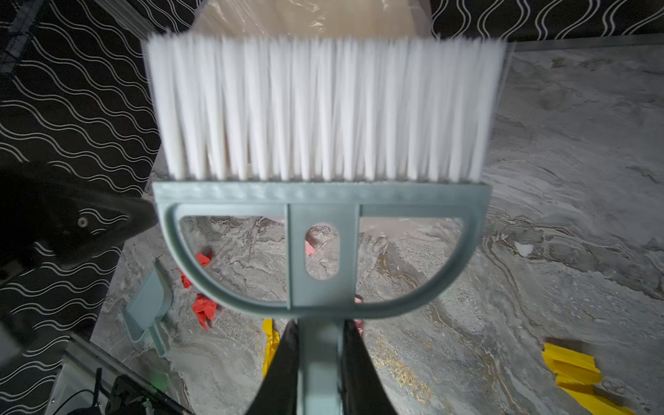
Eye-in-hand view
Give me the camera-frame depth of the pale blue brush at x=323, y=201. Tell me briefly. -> 7.5 cm or so.
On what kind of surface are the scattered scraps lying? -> They are lying on a grey surface with a marbled pattern.
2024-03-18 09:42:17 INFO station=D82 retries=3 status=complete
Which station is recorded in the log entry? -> Station D82
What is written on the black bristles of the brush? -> The bristles are white, with no visible writing.
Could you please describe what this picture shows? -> A gripper holds a pale blue-grey brush with white bristles up close to the camera, above a marbled surface on which a small dustpan and scraps of red and yellow material are scattered.
